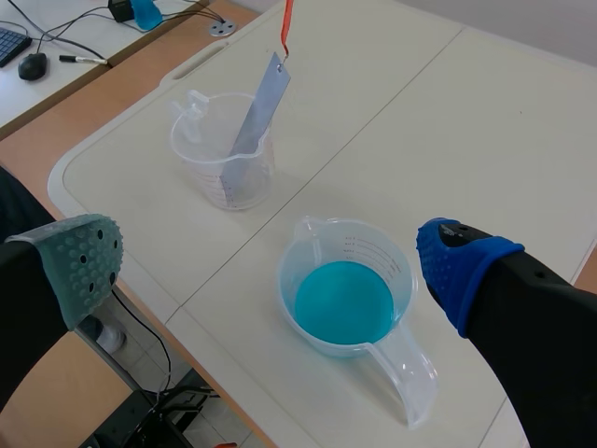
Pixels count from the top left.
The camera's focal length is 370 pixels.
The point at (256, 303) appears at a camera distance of 33.3cm.
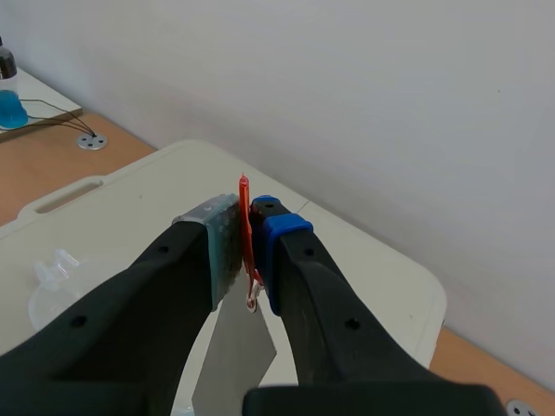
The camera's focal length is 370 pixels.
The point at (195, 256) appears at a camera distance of 9.5cm.
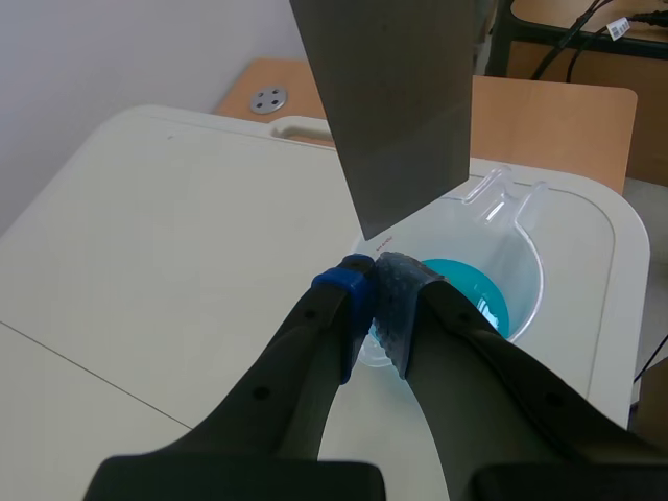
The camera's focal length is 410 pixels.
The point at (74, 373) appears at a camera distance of 31.3cm.
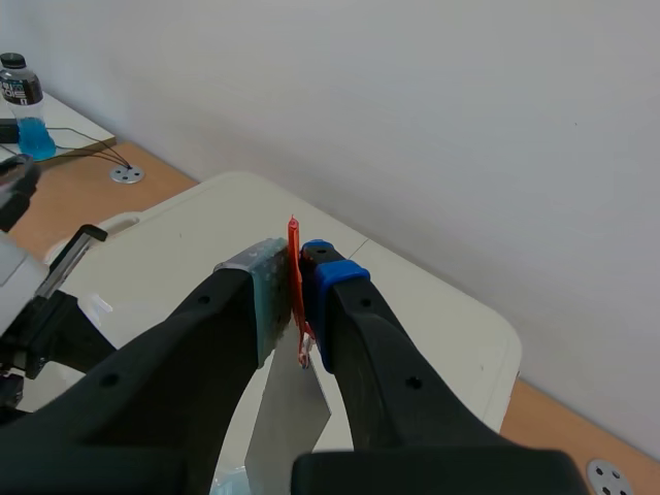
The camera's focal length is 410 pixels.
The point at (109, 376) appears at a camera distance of 6.4cm.
